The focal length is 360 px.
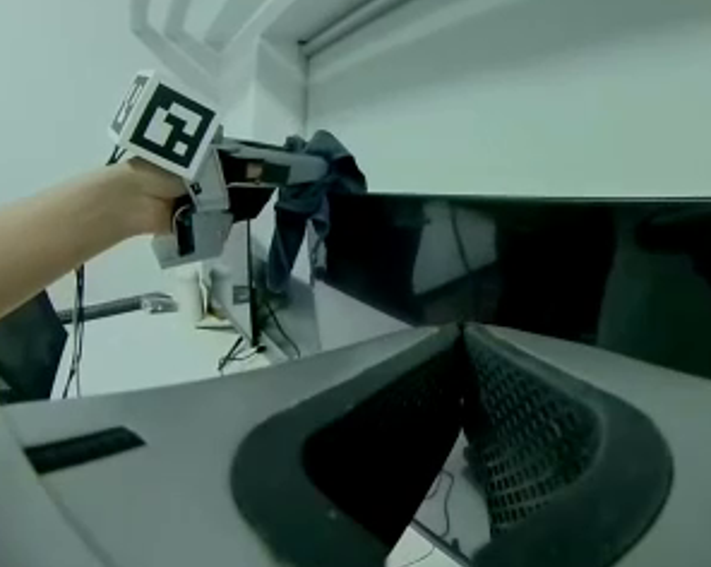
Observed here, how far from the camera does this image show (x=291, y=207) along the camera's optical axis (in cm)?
37.8

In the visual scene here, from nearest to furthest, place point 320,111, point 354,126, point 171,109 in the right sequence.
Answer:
point 171,109 → point 354,126 → point 320,111

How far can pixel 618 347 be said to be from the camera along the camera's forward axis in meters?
0.154

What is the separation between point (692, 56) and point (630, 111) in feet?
0.440

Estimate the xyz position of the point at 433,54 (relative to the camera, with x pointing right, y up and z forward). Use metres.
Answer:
(0.168, 0.553, 0.752)

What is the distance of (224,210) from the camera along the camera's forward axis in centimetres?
33.1

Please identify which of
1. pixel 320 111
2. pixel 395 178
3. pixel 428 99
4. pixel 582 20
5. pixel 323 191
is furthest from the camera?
pixel 320 111

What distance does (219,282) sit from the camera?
1152 mm

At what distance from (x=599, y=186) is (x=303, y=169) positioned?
18.66 inches

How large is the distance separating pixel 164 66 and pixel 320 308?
2075mm

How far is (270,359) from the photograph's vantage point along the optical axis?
108.9 centimetres

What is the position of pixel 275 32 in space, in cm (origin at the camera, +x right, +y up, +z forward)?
(-37.0, 92.0, 120.9)

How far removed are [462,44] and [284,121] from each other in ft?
2.958

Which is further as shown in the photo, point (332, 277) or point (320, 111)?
point (320, 111)

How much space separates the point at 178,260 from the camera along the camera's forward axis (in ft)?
1.147

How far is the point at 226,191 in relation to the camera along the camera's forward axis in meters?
0.341

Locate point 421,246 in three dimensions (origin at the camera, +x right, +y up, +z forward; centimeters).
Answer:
(4.7, 2.6, 26.2)

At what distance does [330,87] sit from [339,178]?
102.4cm

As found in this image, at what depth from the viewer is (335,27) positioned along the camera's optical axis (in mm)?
1073

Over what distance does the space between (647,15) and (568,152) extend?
0.277 metres

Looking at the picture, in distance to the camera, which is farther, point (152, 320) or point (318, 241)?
point (152, 320)

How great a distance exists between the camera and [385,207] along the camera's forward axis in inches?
11.40

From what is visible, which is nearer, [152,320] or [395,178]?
[395,178]
